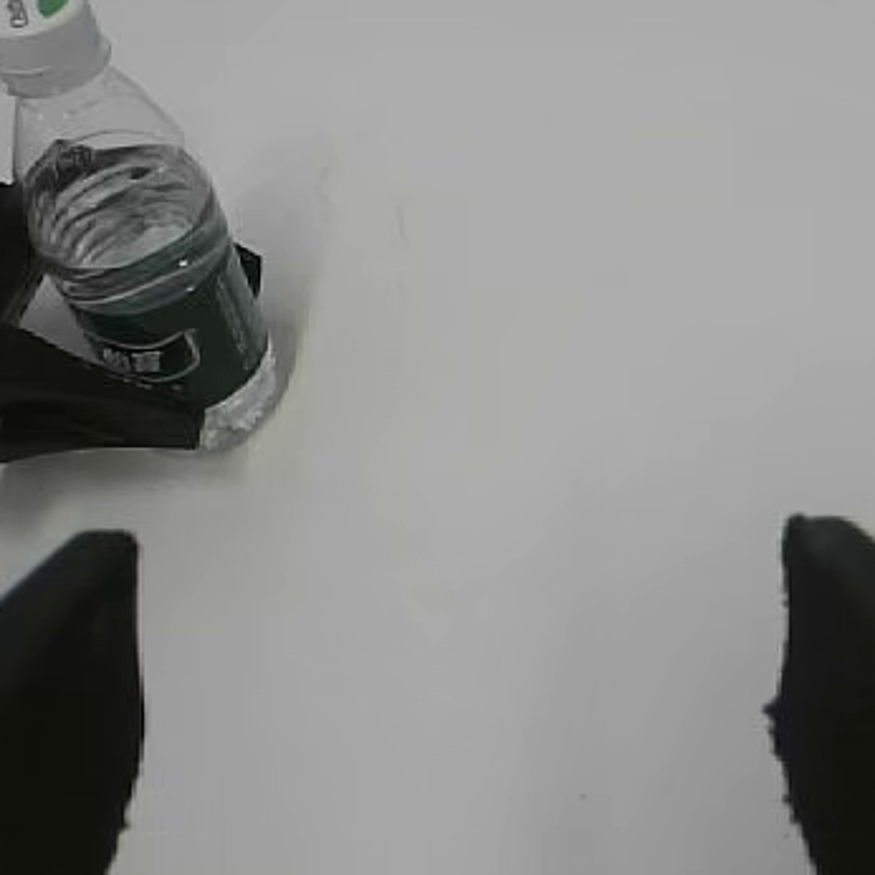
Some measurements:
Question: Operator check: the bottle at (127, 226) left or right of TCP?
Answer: Left

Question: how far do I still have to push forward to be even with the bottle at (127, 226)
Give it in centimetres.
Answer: Roughly 26.8 cm

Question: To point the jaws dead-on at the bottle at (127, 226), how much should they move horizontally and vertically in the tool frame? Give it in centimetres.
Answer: 9.8 cm to the left, 4.7 cm down

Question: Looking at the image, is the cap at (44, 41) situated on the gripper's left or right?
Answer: Left

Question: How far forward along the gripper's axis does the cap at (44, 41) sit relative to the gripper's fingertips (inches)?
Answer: Roughly 9.7 in

